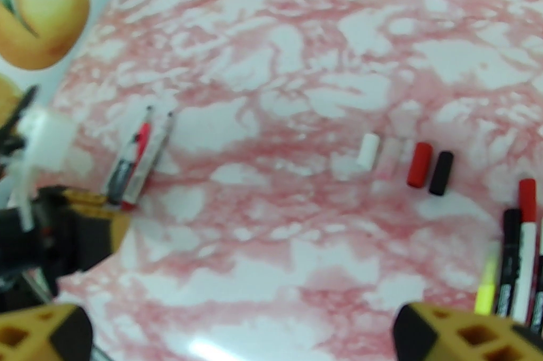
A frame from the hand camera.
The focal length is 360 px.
1. Of left or right, which half of the picture contains the red cap seen at (526, 185)?
right
2. If the right side of the image is trimmed away right up to the gripper, is the red cap seen at (526, 185) removed?
yes
